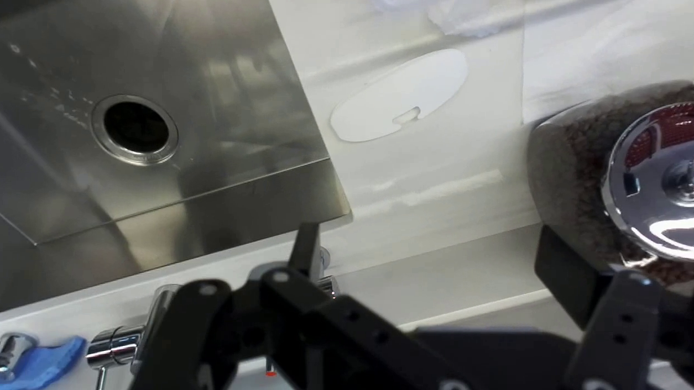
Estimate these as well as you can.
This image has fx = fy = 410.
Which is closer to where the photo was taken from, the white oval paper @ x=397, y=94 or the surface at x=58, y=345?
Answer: The white oval paper @ x=397, y=94.
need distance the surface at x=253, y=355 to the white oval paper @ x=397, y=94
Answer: About 33.9 cm.
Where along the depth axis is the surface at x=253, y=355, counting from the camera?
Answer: About 11.6 cm.
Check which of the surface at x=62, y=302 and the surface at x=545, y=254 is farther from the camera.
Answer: The surface at x=62, y=302.
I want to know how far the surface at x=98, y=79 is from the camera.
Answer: About 54.1 cm.
